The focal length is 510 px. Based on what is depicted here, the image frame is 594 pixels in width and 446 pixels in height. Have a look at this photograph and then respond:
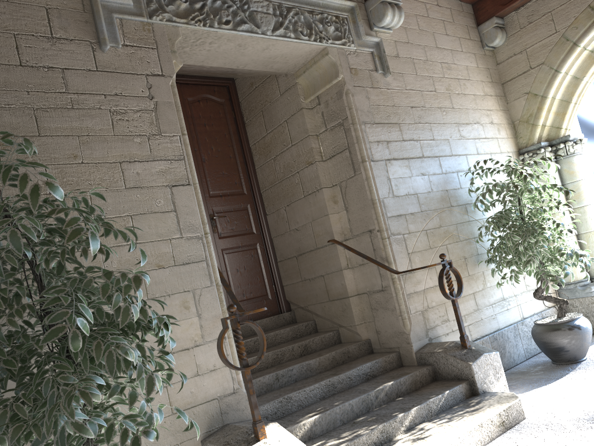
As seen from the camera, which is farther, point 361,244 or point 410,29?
point 410,29

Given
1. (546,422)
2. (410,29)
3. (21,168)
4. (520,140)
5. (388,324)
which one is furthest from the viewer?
(520,140)

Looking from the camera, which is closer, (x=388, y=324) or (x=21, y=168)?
(x=21, y=168)

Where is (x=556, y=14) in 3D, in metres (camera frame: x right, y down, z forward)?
(2.19, -1.96, 4.33)

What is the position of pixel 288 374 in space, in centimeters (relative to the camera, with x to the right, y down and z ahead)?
(-6, 81, 324)

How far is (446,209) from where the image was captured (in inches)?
154

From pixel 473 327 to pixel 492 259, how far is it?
569mm

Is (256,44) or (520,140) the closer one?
(256,44)

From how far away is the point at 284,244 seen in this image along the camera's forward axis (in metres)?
4.22

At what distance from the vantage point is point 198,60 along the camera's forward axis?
3278mm

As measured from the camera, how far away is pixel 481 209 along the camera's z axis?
419cm

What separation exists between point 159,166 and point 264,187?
177 cm

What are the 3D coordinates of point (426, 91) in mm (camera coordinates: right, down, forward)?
(1030, -1234, 4082)

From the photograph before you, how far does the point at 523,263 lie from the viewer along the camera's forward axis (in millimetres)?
3606

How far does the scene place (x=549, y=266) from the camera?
12.8 feet

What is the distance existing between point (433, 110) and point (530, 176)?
3.11 feet

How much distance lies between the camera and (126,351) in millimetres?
1464

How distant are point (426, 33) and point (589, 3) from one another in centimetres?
130

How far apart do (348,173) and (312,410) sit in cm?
165

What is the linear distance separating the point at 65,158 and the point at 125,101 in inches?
17.3

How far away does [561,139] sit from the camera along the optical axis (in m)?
4.57

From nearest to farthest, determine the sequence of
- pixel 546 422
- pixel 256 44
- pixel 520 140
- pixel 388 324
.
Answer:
1. pixel 546 422
2. pixel 256 44
3. pixel 388 324
4. pixel 520 140

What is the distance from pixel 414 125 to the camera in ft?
12.8
